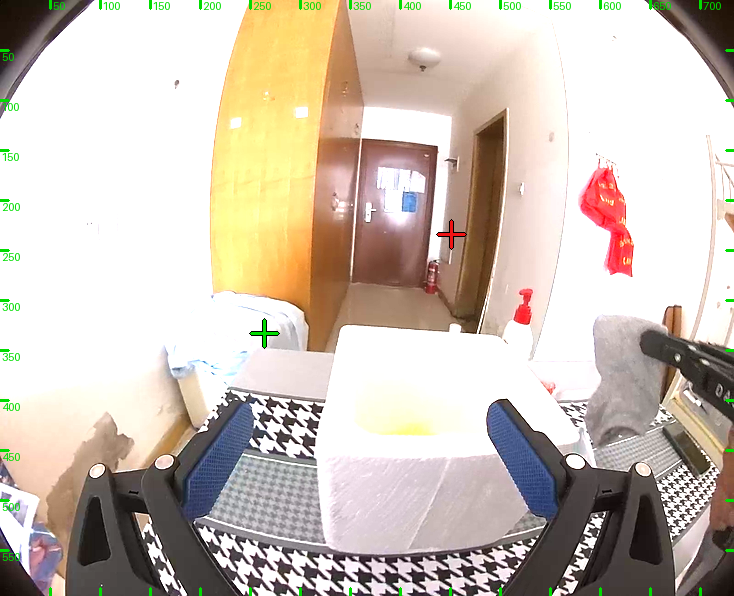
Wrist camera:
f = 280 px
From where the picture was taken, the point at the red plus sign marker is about 3.23 m away.
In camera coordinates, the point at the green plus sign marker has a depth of 1.14 m.
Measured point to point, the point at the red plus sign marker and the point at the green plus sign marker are 2.76 m apart.
